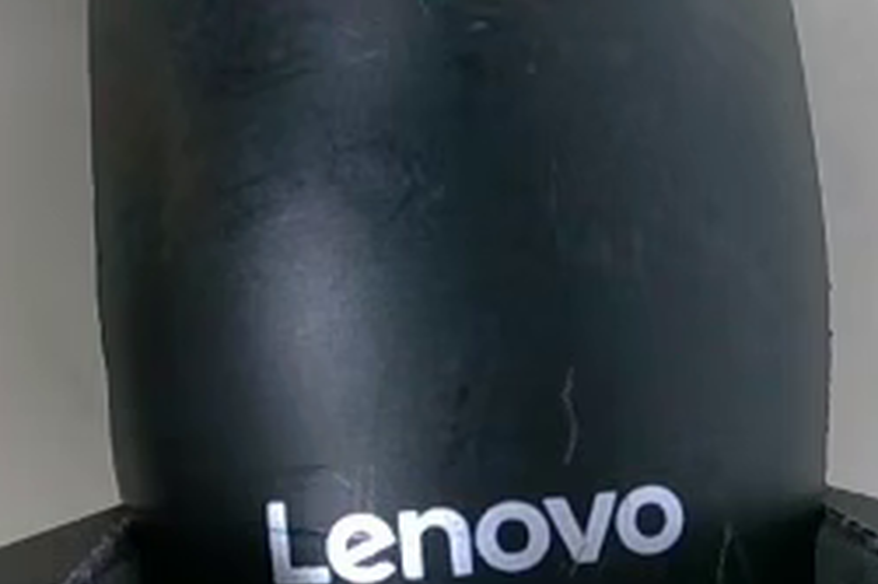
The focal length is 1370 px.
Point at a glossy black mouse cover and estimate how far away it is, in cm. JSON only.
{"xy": [466, 288], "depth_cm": 8.7}
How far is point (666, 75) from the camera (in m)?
0.09
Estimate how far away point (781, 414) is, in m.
0.09
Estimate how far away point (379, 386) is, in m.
0.09
